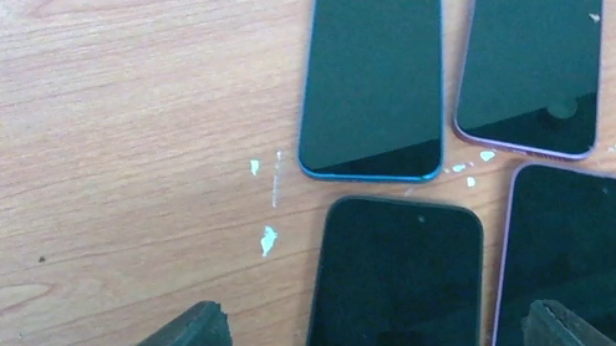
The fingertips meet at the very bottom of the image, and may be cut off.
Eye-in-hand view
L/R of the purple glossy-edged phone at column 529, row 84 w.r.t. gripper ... right
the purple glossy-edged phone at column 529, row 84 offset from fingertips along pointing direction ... 17.0 centimeters
